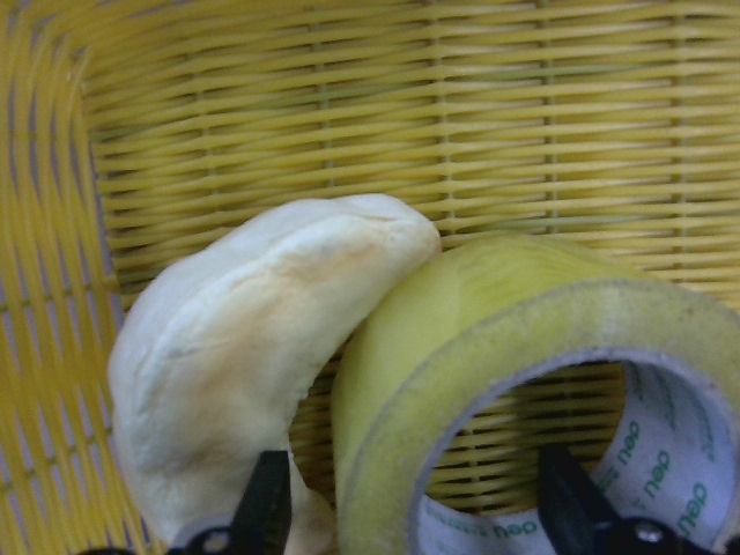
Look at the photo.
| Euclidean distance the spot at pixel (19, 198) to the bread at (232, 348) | 7.4 centimetres |
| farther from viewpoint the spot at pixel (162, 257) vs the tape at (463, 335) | The spot at pixel (162, 257) |
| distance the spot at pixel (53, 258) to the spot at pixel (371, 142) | 9.7 centimetres |
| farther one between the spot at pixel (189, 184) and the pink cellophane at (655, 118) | Not in frame |
